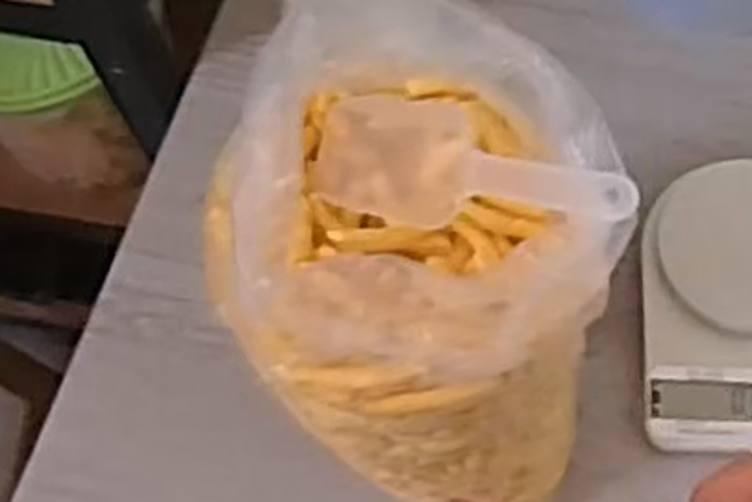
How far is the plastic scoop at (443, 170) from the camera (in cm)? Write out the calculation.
Endpoints: (316, 160), (637, 193)
Actual span ~ 14.5 cm
Apparent span = sqrt((637 - 316)**2 + (193 - 160)**2) = 323 px
Focal length ~ 1240 px
Distance = focal length * actual span / apparent span = 1240 * 14.5 / 323 = 55.7 cm
